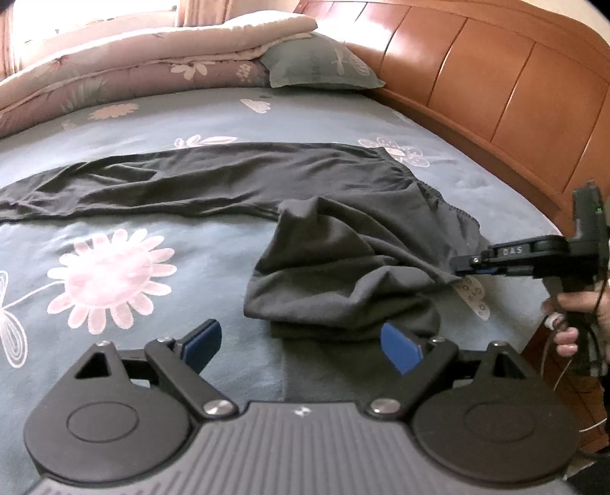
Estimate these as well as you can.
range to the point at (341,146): 51 centimetres
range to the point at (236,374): 19 centimetres
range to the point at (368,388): 19 centimetres
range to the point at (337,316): 20 centimetres
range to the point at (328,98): 81 centimetres
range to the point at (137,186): 32 centimetres
